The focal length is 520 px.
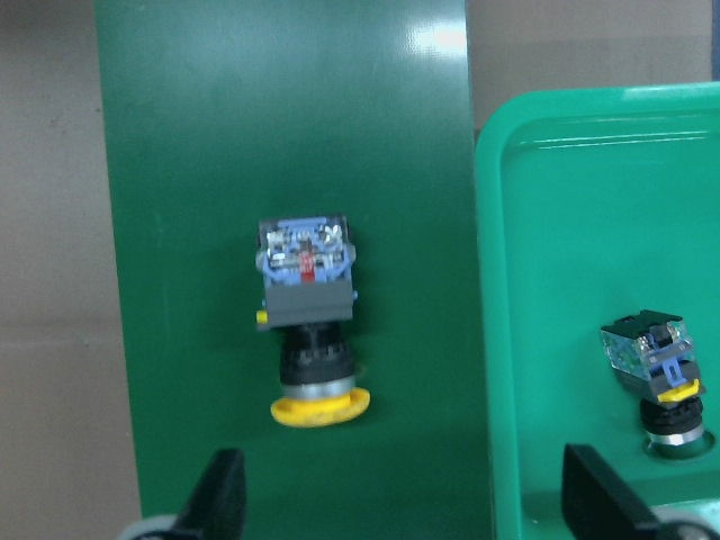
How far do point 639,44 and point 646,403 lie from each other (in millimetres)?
199

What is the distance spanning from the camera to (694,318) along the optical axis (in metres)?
0.30

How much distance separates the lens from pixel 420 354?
219 millimetres

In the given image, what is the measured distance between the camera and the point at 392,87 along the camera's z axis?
210 millimetres

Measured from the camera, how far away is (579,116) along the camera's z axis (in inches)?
10.35

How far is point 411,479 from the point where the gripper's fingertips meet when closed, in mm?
70

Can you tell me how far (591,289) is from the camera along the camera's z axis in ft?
0.97

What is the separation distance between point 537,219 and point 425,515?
0.17 meters

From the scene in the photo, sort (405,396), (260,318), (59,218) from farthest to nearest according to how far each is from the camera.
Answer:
1. (59,218)
2. (405,396)
3. (260,318)

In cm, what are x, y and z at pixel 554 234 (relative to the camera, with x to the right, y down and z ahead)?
(10.7, -2.0, 29.3)

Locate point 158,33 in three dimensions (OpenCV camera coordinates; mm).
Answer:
(-79, -91, 201)

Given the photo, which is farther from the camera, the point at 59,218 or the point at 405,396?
the point at 59,218

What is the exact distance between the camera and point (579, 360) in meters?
0.30

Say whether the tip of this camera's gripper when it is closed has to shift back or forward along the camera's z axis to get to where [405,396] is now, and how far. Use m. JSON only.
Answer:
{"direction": "forward", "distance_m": 0.059}

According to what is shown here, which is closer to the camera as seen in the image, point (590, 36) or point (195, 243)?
point (195, 243)

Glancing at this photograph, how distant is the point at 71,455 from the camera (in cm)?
28.0

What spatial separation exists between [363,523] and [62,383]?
176 millimetres

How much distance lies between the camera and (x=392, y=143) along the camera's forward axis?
0.695 feet

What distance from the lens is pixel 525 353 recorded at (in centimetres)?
29.6

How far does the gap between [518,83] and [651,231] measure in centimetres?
11.3

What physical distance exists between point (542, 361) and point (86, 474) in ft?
0.85

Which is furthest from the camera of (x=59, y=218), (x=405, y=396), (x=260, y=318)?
(x=59, y=218)

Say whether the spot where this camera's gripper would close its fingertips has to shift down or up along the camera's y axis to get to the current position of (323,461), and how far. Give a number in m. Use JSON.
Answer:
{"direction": "down", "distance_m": 0.022}

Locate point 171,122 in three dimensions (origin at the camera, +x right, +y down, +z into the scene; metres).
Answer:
(-0.074, -0.058, 0.204)

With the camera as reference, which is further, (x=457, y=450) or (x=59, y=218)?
(x=59, y=218)

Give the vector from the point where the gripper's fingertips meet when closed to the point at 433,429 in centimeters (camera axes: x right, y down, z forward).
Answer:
(1.8, 1.0, 6.1)

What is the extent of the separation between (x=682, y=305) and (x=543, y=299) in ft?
0.27
